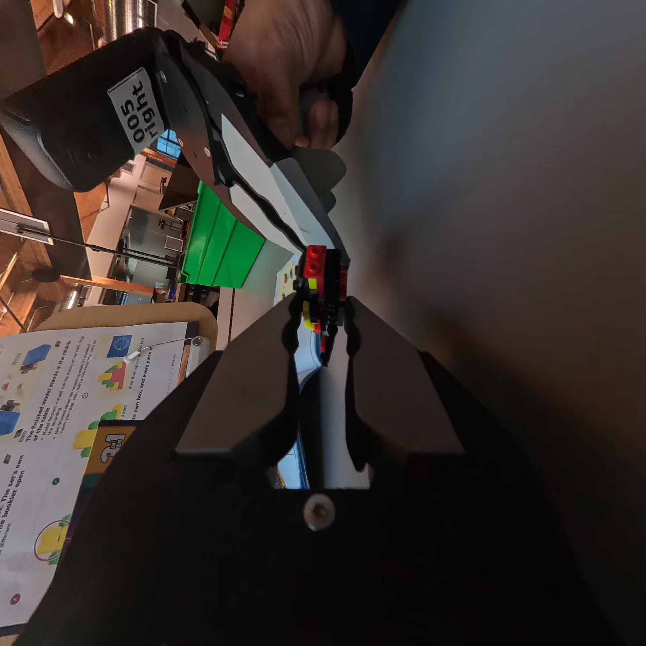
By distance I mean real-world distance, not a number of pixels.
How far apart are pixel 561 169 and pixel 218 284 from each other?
1.579 ft

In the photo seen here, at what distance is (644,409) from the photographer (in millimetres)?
69

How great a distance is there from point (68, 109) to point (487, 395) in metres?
0.233

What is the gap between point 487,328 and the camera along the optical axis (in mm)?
106

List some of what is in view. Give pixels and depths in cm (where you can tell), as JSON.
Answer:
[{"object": "bright green ribbed plastic panel", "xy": [220, 241], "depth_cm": 40.8}, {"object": "small blue-lit window", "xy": [168, 140]}]

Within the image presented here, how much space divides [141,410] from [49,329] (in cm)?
18.5

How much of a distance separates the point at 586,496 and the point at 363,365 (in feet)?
0.230

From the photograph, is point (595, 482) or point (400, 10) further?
point (400, 10)

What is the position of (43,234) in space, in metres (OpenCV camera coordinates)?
(-1.937, -0.612, 1.879)

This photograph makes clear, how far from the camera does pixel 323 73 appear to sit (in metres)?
0.178

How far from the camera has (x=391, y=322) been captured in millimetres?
153

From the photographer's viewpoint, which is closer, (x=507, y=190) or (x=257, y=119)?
(x=507, y=190)

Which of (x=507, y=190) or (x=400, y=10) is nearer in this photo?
(x=507, y=190)

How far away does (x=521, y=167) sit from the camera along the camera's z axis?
106 mm

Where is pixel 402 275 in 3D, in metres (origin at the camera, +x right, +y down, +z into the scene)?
(0.045, -0.026, 0.151)

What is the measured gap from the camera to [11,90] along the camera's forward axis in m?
3.057

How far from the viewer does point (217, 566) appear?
0.143 feet

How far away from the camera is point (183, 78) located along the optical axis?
5.63 inches
